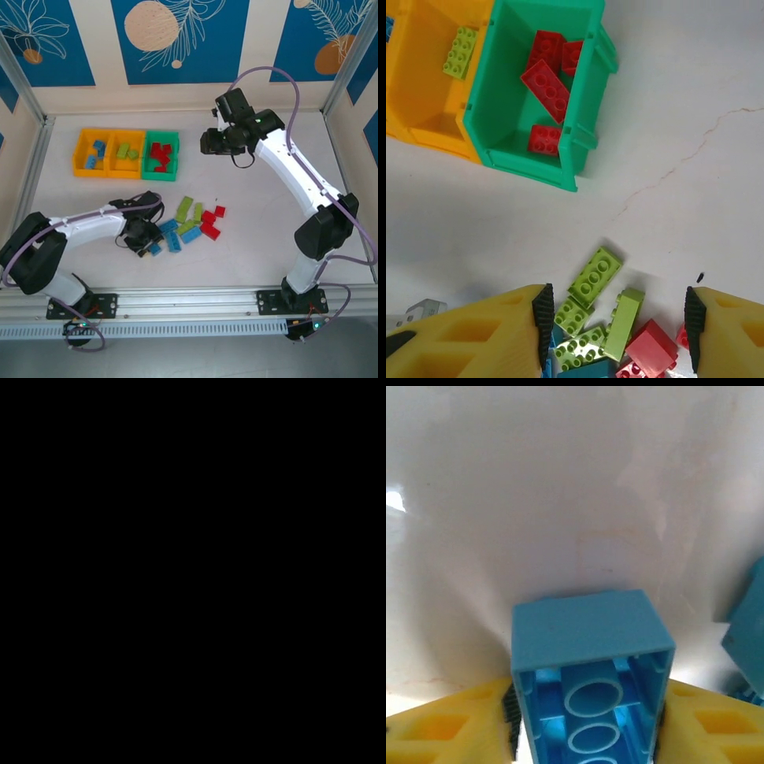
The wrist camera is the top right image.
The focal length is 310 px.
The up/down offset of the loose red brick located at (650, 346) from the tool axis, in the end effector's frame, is 7.6 inches down.
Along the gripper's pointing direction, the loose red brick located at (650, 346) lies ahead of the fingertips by 5.0 inches.
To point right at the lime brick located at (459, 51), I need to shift 8.0 inches left and 2.1 inches up.
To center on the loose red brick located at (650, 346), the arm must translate right.
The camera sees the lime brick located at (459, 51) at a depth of 15.4 inches.
